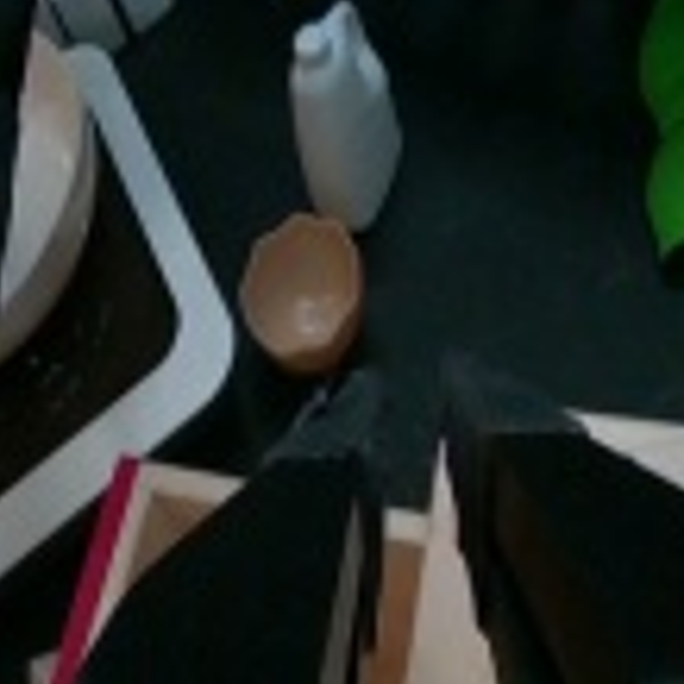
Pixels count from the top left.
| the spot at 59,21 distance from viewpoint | 44 cm. |
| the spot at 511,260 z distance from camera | 36 cm. |
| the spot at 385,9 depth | 43 cm. |
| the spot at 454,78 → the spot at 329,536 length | 32 cm. |
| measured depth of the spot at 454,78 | 40 cm. |
